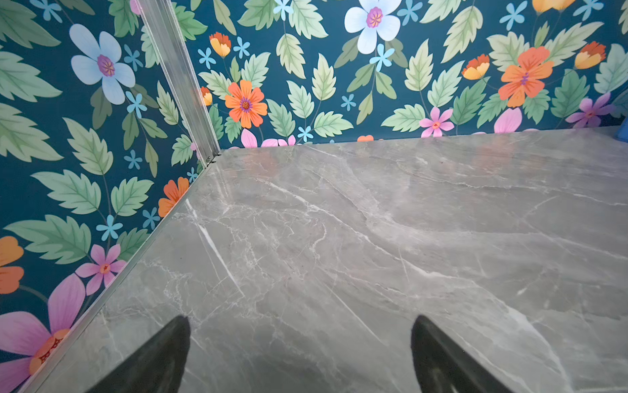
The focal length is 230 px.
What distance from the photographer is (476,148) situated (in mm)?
386

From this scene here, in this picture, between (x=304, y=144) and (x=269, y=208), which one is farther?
(x=304, y=144)

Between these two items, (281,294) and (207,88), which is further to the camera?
(207,88)

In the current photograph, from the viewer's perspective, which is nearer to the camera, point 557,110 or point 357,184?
point 357,184

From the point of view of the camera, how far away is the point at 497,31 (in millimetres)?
373

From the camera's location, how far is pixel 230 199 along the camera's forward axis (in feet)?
1.140

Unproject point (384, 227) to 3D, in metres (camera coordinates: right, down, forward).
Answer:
(0.082, 0.034, 0.269)

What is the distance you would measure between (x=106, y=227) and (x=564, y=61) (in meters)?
0.733

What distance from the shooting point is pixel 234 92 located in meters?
0.451

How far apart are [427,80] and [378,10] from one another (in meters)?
0.139

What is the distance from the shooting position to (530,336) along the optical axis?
173mm

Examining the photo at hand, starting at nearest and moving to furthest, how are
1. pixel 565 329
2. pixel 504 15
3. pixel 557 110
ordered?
pixel 565 329 < pixel 504 15 < pixel 557 110

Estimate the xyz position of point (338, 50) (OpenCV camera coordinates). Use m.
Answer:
(0.043, -0.240, 0.401)

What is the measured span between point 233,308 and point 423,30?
0.467 meters

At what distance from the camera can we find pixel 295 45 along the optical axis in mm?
400

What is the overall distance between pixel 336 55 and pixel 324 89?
0.184 ft

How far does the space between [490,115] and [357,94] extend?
0.829ft

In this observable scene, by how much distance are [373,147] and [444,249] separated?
233 millimetres

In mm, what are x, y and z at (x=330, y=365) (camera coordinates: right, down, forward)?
(12, 117, 167)

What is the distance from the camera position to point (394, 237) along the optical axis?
0.255 meters

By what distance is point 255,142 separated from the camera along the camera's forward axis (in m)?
0.502

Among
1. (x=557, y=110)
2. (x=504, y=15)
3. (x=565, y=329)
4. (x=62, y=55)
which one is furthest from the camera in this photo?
(x=557, y=110)

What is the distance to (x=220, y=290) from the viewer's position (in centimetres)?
22.3
